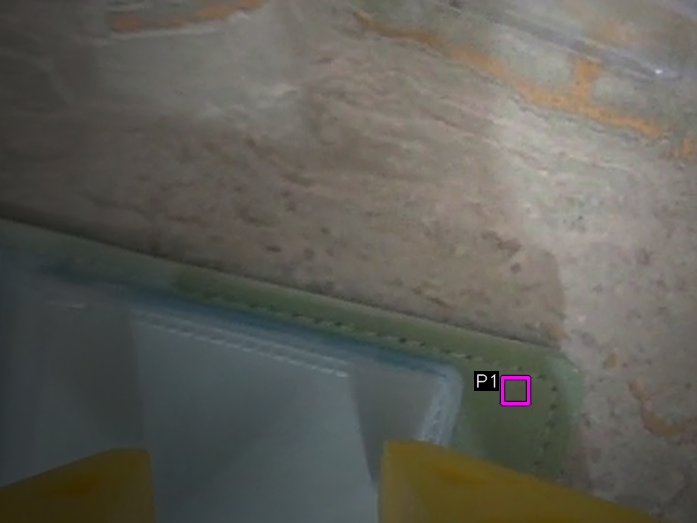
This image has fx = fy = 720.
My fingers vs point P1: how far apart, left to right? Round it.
My estimate is 4 centimeters to the right.
